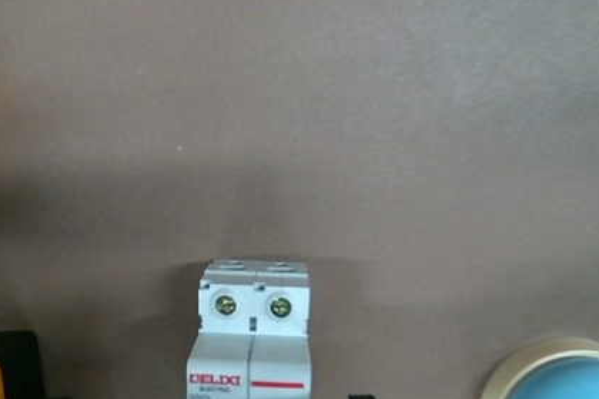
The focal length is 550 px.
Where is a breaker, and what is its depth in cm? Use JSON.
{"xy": [248, 366], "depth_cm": 15.8}
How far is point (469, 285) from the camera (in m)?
0.212
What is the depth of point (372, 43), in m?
0.201
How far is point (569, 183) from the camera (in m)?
0.204
